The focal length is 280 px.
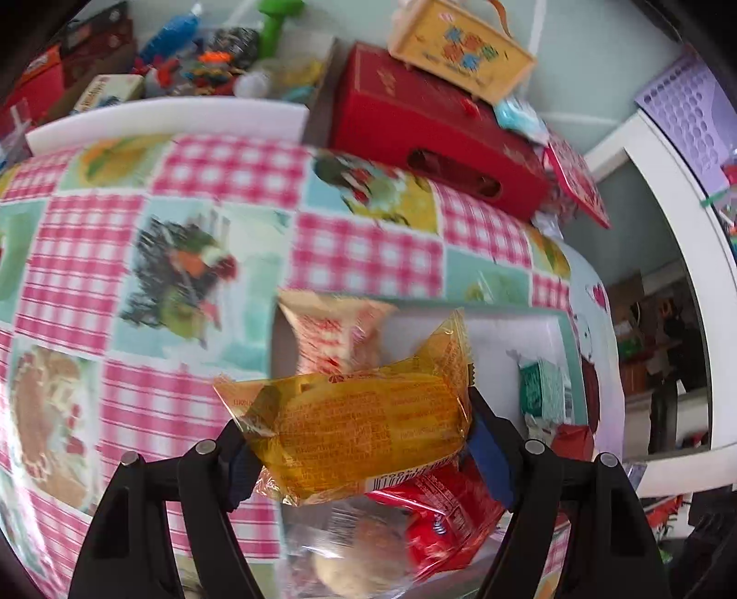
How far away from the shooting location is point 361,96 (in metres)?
0.235

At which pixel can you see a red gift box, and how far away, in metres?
(433, 134), 0.279 metres

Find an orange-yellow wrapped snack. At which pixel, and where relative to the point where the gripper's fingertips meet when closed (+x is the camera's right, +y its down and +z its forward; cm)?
[364, 429], offset (-0.1, 0.2, -4.3)

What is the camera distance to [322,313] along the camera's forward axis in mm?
148

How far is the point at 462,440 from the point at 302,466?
0.056 meters

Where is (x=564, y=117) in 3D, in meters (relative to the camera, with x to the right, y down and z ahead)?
(0.448, -0.451, 0.400)

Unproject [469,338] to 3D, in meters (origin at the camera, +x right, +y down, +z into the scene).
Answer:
(0.085, 0.018, 0.225)

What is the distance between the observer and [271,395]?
90mm

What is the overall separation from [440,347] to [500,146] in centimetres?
35.4

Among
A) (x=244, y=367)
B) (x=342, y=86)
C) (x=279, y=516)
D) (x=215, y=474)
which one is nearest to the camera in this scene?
(x=215, y=474)

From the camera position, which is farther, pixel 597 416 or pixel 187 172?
pixel 597 416

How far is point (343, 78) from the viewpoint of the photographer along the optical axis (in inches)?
11.76

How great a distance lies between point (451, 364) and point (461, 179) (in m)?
0.320

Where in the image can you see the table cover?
(184,221)

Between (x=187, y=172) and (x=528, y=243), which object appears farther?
(x=528, y=243)

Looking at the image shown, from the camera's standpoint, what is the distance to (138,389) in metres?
0.130

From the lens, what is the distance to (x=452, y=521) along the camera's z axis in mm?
90

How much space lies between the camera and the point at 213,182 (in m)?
0.174

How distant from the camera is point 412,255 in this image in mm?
222
